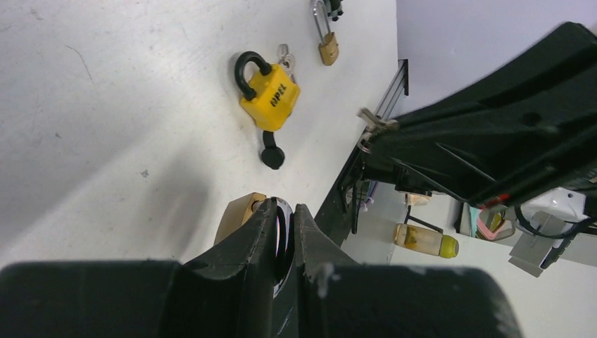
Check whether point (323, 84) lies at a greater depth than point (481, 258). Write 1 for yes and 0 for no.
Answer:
0
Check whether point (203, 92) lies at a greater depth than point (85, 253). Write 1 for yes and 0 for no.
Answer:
1
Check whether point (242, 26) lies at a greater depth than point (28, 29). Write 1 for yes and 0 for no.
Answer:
1
